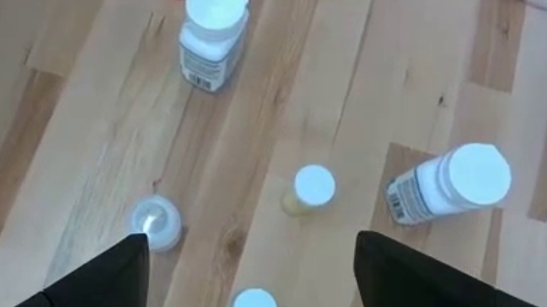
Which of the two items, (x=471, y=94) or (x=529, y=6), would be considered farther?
(x=529, y=6)

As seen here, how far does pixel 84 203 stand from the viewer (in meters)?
0.33

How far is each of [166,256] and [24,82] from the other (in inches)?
7.14

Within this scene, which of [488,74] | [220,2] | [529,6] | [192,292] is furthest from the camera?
[529,6]

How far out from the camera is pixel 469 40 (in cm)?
42.7

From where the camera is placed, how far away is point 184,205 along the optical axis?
34.2cm

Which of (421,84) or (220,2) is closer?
(220,2)

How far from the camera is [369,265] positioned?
100 millimetres

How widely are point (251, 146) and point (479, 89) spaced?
7.90 inches

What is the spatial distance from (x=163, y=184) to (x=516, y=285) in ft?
0.91

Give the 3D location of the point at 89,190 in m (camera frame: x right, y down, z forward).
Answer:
(-0.140, 0.028, 0.333)

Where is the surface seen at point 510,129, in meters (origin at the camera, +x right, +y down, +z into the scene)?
(0.192, -0.019, 0.408)

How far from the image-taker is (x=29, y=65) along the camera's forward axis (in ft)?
1.16

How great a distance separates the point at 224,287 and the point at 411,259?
26.0 centimetres

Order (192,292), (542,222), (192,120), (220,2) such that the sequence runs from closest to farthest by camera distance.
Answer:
(220,2) → (192,292) → (192,120) → (542,222)

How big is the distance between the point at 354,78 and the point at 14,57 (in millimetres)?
281

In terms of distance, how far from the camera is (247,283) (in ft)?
1.10

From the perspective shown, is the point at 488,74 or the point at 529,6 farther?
the point at 529,6

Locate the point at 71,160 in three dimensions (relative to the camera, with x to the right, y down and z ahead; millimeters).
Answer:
(-156, 5, 337)

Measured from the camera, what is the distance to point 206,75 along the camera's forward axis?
0.34 meters

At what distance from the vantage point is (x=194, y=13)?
296mm

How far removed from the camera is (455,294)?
2.96 inches

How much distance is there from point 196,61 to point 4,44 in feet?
0.55
